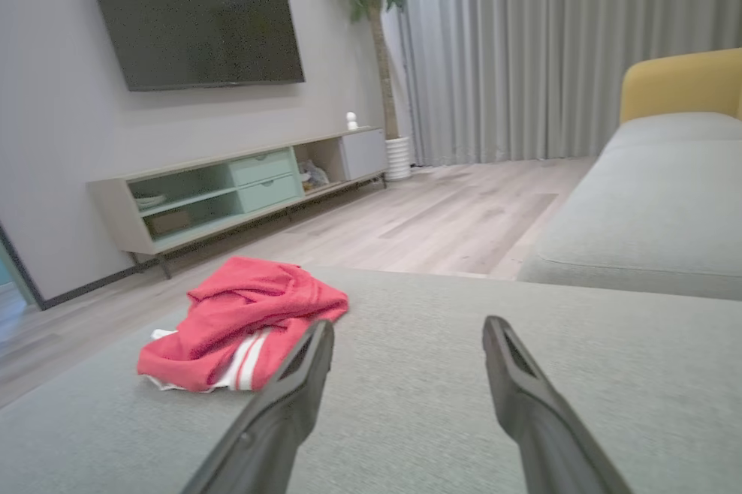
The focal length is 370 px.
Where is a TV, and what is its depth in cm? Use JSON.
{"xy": [190, 43], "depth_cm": 192.9}
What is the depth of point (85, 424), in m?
0.317
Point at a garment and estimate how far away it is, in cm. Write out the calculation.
Position in the image: (260, 301)
Edge pixels: (174, 384), (302, 270)
Size in pixels = sqrt((302 - 174)^2 + (384 - 270)^2) = 171 px
True size ≈ 17.0 cm
Distance from the camera = focal length * true size / size in pixels = 370 * 17.0 / 171 = 36.8 cm
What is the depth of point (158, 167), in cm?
194.2
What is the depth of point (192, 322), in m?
0.362
